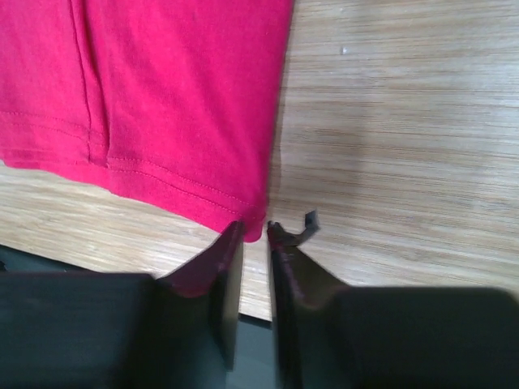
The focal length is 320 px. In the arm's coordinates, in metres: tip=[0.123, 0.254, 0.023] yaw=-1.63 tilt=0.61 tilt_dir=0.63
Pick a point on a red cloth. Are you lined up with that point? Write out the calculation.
Red cloth: at (143, 99)
Where the gripper would land, going straight down: (260, 226)
Offset right in the picture ≈ -0.061 m
Offset up in the picture ≈ 0.058 m
Picture right, in the arm's axes = (cos(yaw), sin(yaw)) = (cos(-1.63), sin(-1.63)) = (-0.059, -0.998)
Picture up, in the arm's axes = (-sin(yaw), cos(yaw)) = (0.998, -0.059)
Move = offset right × picture right + offset up × picture up = -0.061 × (-0.059, -0.998) + 0.058 × (0.998, -0.059) = (0.061, 0.057) m
Goal = tip + move = (0.123, 0.254) + (0.061, 0.057) = (0.184, 0.311) m
Distance to move = √(0.061² + 0.057²) = 0.083 m
Lined up (within 0.02 m)? 0.083 ≥ 0.02, so no
